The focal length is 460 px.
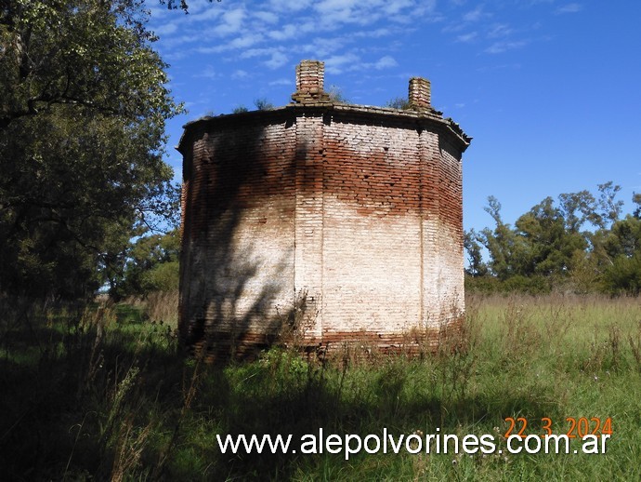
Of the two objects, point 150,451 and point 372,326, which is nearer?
point 150,451

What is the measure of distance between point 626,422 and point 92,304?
1149cm

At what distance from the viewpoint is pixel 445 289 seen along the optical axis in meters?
10.5

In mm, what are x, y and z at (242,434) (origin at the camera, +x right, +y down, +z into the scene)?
(-849, 2084, 4988)

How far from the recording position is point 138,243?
138 ft

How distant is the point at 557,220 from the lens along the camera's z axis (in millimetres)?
40250

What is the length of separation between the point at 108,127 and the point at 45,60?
11.1ft

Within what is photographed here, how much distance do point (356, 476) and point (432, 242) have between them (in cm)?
649

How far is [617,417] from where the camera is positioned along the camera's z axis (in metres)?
5.41

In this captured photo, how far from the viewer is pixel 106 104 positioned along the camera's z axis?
12.5 meters

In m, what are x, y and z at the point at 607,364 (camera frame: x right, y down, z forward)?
(4.59, 1.97, 7.39)

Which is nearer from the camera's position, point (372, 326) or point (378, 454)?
point (378, 454)

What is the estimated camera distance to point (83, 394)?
5.64m

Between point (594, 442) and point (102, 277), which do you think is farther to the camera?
point (102, 277)

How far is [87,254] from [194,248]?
1675 centimetres

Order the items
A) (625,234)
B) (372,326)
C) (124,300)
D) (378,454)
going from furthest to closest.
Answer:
(625,234) → (124,300) → (372,326) → (378,454)

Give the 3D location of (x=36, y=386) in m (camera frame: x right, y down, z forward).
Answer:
(-3.52, 1.80, 5.73)

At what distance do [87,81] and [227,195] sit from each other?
537 cm

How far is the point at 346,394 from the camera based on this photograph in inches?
249

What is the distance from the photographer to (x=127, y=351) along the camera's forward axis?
26.6ft

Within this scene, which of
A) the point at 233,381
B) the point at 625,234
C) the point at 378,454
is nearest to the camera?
the point at 378,454

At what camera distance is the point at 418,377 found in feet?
23.3

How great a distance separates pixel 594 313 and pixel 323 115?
1033 cm
